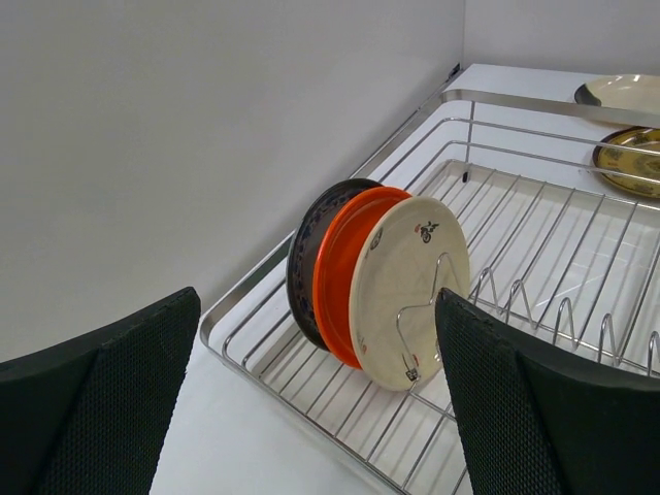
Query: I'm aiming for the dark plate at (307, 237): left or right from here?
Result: Left
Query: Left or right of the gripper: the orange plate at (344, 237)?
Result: Right
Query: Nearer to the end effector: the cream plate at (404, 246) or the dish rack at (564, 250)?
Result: The cream plate
